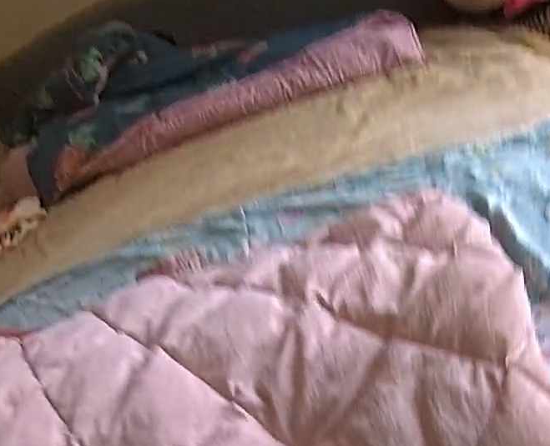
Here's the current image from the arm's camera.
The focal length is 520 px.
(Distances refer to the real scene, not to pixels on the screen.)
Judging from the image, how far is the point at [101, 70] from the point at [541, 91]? 1.323 m.
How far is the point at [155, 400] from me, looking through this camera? 0.263 m.
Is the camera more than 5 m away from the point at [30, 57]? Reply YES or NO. NO.
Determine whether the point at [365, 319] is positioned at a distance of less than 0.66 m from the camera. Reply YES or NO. YES.
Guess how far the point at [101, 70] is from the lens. 1.590 m.
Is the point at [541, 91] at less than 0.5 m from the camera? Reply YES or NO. NO.
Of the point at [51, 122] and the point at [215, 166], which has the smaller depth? The point at [215, 166].
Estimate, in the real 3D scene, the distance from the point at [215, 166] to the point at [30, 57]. 1.621 m.
